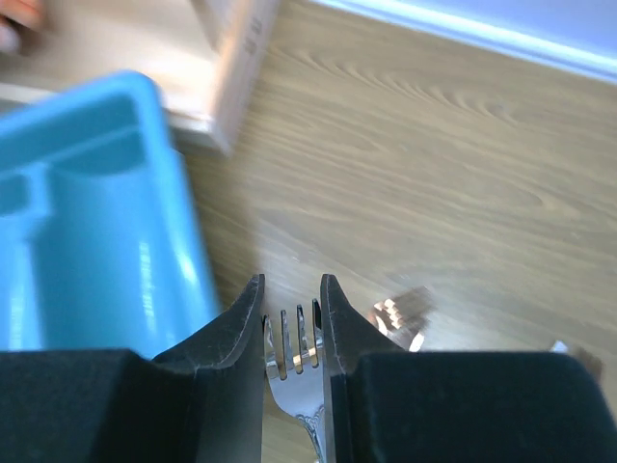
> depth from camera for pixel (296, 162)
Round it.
14in
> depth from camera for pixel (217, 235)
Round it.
14in
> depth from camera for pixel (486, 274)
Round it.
12in
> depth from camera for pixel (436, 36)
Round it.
15in
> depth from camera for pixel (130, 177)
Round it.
14in
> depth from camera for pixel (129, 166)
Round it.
14in
